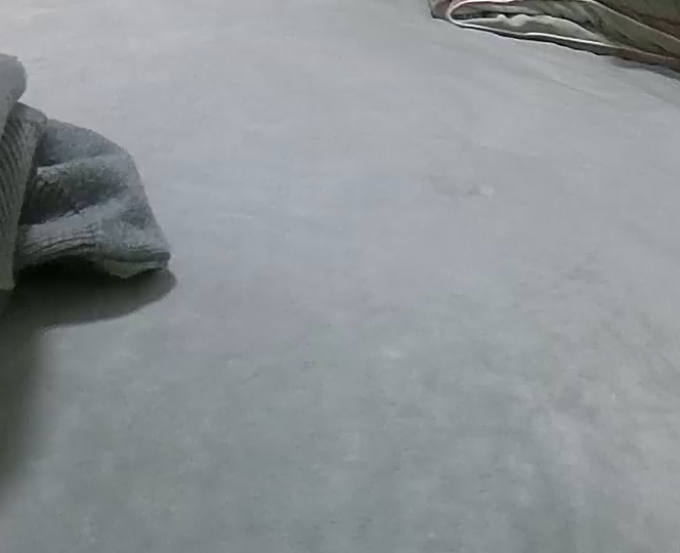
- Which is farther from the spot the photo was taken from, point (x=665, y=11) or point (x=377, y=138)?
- Point (x=665, y=11).
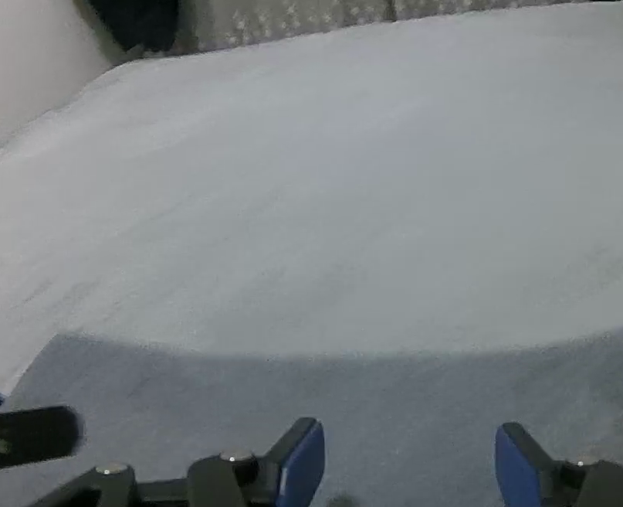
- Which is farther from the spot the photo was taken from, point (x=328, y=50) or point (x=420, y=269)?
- Point (x=328, y=50).
